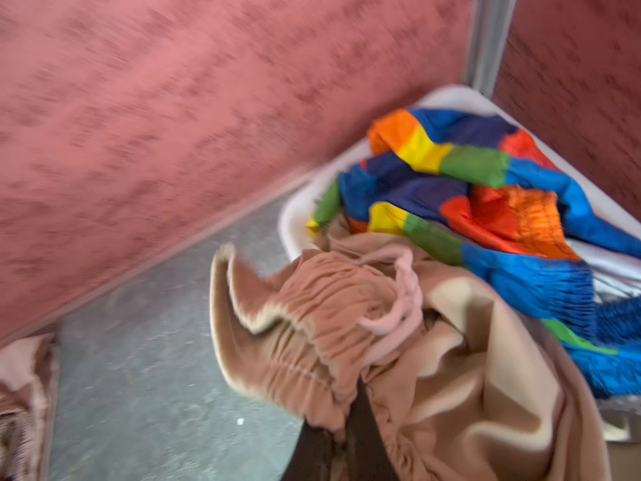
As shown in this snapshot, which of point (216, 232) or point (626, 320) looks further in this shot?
point (216, 232)

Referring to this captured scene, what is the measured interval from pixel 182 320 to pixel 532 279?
48.0 centimetres

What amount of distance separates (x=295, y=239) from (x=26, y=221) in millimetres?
374

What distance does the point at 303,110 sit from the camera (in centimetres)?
37.4

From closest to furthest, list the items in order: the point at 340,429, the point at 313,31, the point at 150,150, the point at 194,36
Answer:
the point at 340,429 < the point at 194,36 < the point at 313,31 < the point at 150,150

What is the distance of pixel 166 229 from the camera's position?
19.46 inches

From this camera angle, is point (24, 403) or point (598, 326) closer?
point (598, 326)

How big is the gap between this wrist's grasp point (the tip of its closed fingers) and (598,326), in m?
0.210

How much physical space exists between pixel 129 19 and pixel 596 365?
45.1 centimetres

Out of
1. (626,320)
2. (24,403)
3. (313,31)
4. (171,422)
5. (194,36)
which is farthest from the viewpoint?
(24,403)

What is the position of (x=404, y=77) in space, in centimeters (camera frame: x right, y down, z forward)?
(12.2, -22.1, 38.1)

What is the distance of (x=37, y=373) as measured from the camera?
511 millimetres

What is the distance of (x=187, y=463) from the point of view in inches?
15.18

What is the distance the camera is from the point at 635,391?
6.94 inches

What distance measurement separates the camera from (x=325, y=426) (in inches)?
2.82

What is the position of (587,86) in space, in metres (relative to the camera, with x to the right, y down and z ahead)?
(0.278, -0.150, 0.262)

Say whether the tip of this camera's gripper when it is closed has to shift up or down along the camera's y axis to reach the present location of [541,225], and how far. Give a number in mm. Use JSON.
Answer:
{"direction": "up", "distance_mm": 59}

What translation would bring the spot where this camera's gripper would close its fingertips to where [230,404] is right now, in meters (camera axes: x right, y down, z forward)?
(-0.129, 0.166, 0.294)

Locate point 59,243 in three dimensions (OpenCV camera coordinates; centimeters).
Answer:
(-40.4, 0.3, 43.8)

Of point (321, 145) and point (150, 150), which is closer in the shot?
point (150, 150)

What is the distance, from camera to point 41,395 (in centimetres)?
51.2

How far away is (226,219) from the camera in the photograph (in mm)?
500

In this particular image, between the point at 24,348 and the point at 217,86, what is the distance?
59.9 cm

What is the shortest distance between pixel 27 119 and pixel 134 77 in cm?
11.2

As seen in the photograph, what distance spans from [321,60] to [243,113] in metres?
0.115

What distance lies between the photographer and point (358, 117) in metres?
0.416

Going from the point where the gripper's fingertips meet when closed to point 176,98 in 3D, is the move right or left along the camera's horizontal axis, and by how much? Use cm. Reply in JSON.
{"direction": "left", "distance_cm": 16.5}
